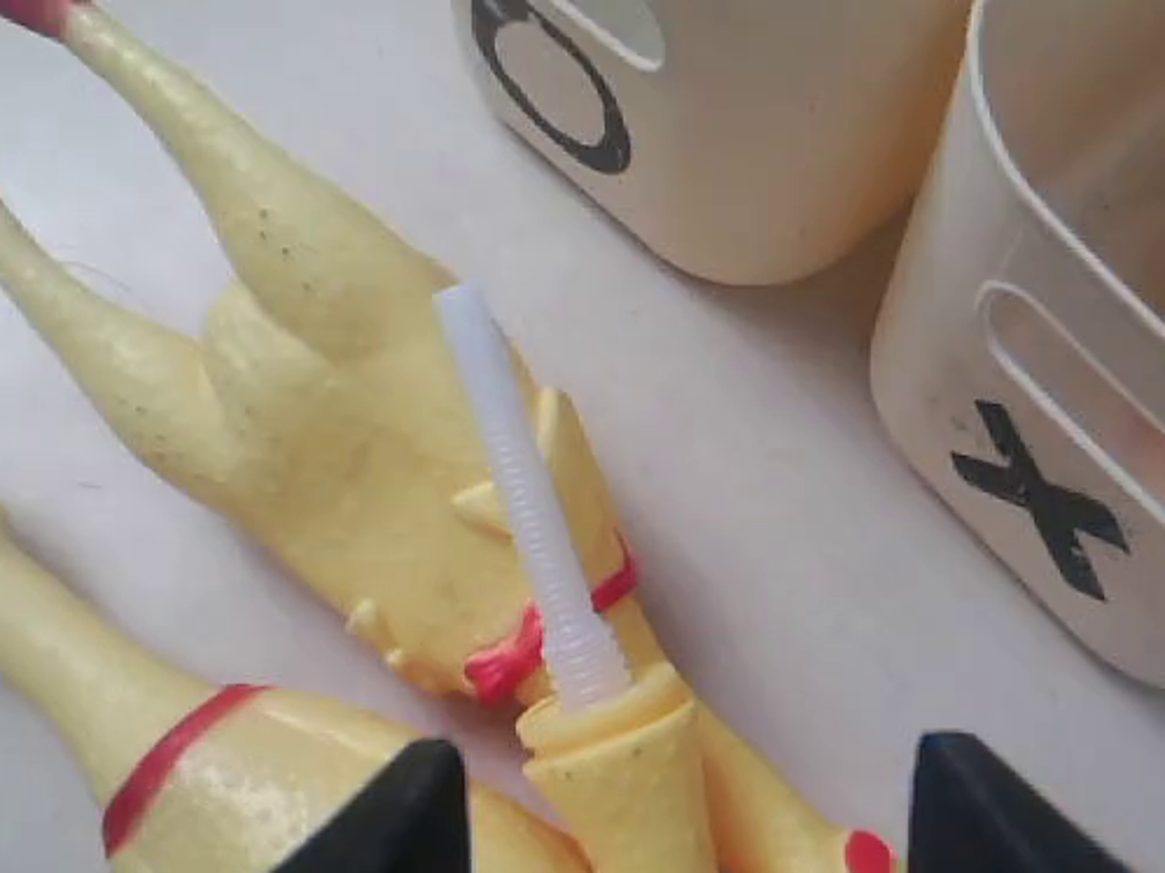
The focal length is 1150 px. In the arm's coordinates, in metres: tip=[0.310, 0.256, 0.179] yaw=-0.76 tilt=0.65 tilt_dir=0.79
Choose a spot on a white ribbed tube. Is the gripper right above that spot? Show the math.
White ribbed tube: at (582, 652)
Going straight down, the gripper lands at: (660, 841)
Gap right in the picture ≈ -0.018 m
Gap up in the picture ≈ 0.039 m
Picture right, in the arm's axes = (cos(yaw), sin(yaw)) = (cos(-0.76), sin(-0.76)) = (0.725, -0.689)
Picture up, in the arm's axes = (-sin(yaw), cos(yaw)) = (0.689, 0.725)
Move = gap right × picture right + gap up × picture up = -0.018 × (0.725, -0.689) + 0.039 × (0.689, 0.725) = (0.014, 0.041) m
Target = tip + move = (0.310, 0.256) + (0.014, 0.041) = (0.324, 0.297) m
Length of the move = √(0.014² + 0.041²) = 0.043 m
Lined up (within 0.02 m)? 0.043 ≥ 0.02, so no
